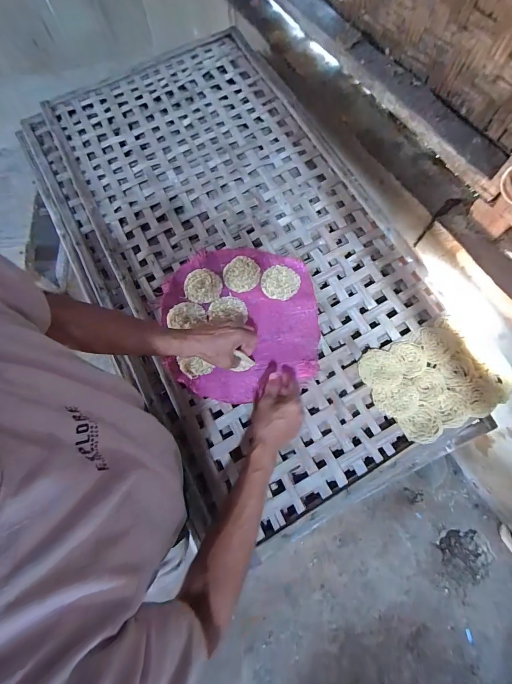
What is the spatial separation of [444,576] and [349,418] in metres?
1.027

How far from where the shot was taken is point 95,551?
22.5cm

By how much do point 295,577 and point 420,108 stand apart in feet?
4.777

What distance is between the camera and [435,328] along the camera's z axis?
25.46 inches

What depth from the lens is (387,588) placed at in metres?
1.163

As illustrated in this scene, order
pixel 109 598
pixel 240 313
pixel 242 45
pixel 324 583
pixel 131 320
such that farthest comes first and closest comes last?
pixel 324 583 → pixel 242 45 → pixel 240 313 → pixel 131 320 → pixel 109 598

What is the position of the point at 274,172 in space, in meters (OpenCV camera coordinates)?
(0.046, -0.411, 0.785)

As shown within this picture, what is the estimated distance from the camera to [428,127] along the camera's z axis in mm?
729

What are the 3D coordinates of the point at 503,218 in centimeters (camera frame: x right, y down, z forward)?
(52.6, -26.2, 68.7)

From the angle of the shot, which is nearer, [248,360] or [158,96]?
[248,360]

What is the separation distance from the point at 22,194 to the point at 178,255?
1.065 m

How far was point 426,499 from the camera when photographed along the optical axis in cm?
123.9

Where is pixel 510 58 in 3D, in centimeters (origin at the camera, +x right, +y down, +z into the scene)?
(47.5, -52.7, 60.2)

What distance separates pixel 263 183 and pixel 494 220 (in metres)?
0.522

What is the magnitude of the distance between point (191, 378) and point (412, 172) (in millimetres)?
747

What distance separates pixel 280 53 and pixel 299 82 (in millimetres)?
122

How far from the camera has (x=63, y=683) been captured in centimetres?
17.2

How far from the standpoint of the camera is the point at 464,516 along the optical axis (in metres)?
1.224

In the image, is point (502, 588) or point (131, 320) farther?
point (502, 588)

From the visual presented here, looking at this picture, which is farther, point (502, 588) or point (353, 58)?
point (502, 588)

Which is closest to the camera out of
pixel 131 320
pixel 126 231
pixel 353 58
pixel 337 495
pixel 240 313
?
pixel 131 320

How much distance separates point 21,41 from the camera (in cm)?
143.8

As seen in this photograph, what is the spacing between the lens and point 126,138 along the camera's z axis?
0.812 metres
